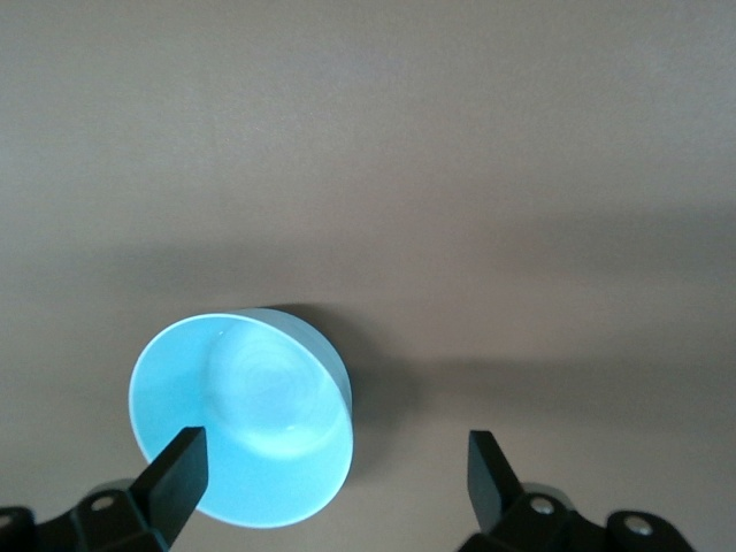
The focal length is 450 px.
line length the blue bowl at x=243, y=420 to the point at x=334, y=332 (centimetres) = 8.4
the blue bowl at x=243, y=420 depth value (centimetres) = 27.3
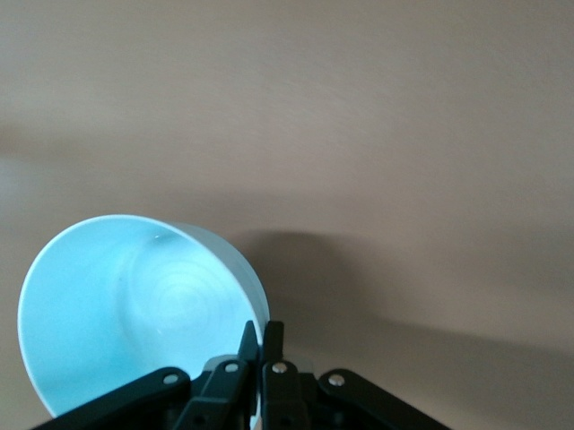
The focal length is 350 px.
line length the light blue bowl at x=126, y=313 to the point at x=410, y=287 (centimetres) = 16.0
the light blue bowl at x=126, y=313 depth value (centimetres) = 19.4
